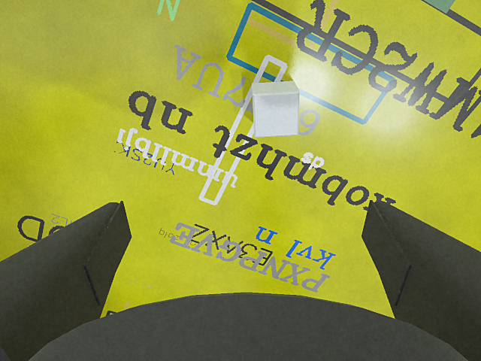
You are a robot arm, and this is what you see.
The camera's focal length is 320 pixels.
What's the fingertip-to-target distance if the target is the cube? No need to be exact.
9 cm.

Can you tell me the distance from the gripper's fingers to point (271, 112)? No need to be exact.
9 cm.

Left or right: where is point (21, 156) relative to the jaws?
Left.

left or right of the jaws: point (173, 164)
Left.

